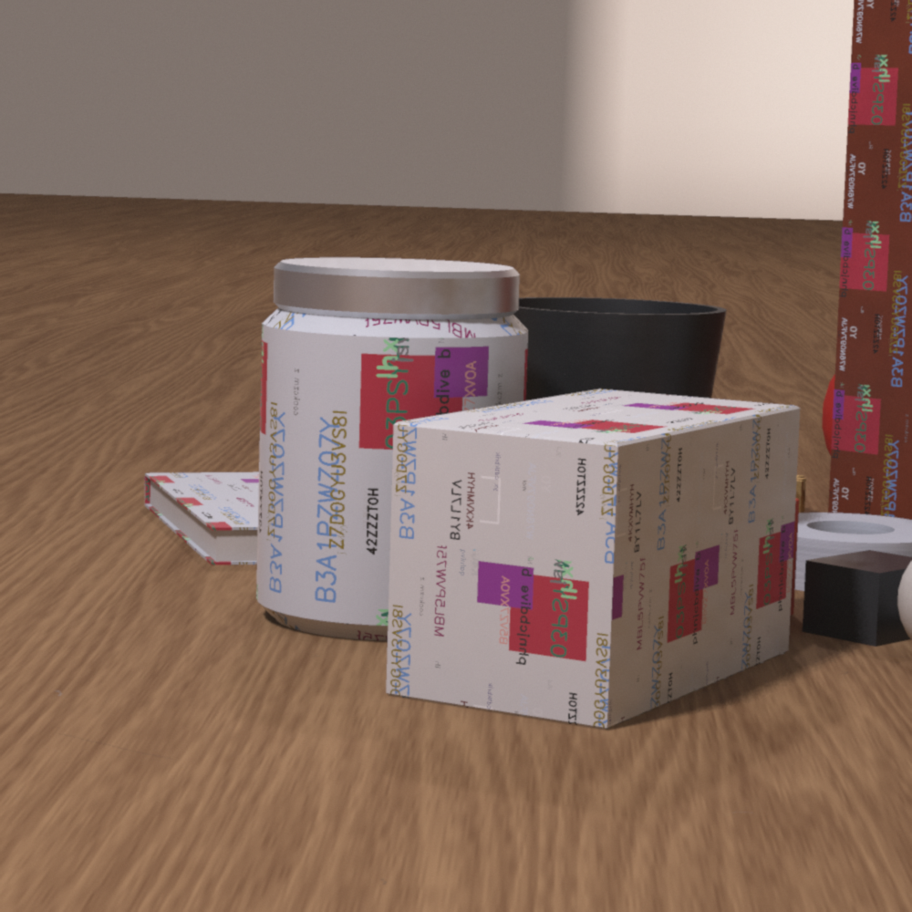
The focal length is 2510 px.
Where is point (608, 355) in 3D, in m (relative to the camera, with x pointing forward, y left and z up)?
(0.848, -0.052, 0.034)

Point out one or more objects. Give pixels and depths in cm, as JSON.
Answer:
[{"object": "box", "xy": [589, 552], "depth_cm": 67.1}, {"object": "jar", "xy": [346, 407], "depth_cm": 77.1}]

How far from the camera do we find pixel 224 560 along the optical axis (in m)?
0.912

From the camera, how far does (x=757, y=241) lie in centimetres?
409.3

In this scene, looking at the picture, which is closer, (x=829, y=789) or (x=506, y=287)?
(x=829, y=789)

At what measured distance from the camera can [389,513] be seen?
773mm

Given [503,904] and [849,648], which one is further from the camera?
[849,648]

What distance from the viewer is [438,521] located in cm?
69.3

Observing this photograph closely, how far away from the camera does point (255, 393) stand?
1502 millimetres

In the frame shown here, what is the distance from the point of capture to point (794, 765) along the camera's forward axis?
642mm

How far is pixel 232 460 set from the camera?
47.18 inches

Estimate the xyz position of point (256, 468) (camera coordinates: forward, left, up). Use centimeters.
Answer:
(117.2, 9.3, -0.6)

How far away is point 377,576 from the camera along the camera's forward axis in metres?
0.775

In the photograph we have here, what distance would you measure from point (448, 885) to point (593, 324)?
0.346 meters

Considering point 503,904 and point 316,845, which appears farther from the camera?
point 316,845

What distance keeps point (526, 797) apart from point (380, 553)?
7.21 inches

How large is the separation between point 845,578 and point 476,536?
0.168m

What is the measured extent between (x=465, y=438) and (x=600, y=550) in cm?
5.0
